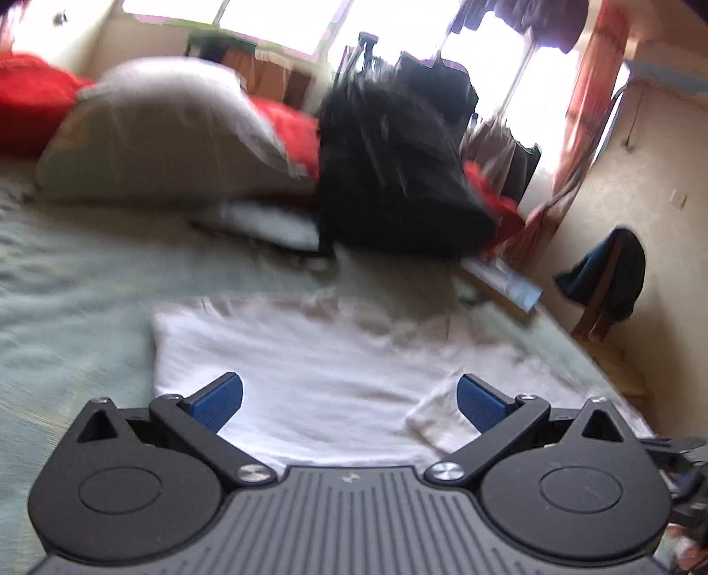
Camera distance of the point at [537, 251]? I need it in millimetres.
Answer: The point at [537, 251] lies at roughly 1829 mm from the camera.
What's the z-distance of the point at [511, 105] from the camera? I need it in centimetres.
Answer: Relative to the camera, the point at [511, 105] sits at a depth of 227.8 cm.
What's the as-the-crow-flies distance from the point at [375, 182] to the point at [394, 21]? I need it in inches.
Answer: The direct distance between the point at [375, 182] and the point at [394, 21] works out to 90.6 in.
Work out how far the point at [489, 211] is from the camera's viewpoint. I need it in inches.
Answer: The point at [489, 211] appears at a camera distance of 22.0 in.
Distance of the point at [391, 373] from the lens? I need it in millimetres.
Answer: The z-distance from the camera to the point at [391, 373] is 294 mm.
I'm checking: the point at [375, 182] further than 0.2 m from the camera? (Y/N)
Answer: Y
